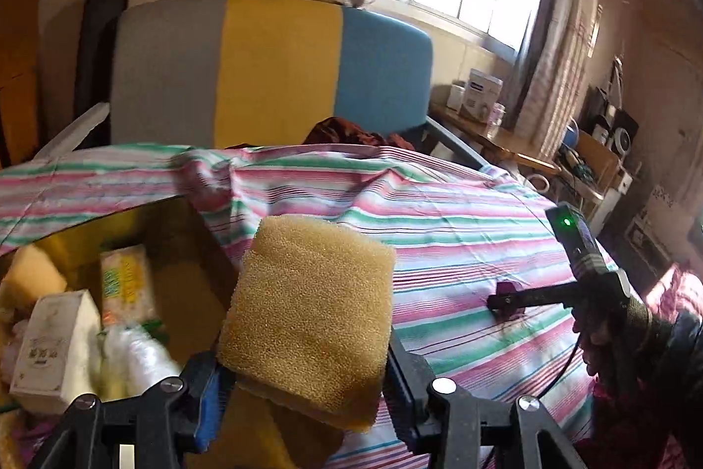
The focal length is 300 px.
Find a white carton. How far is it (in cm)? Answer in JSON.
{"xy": [61, 345], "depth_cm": 14.9}
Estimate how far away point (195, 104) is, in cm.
83.6
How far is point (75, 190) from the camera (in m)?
0.36
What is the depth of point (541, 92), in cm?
110.9
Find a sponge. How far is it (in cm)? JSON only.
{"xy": [306, 329], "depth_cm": 9.1}
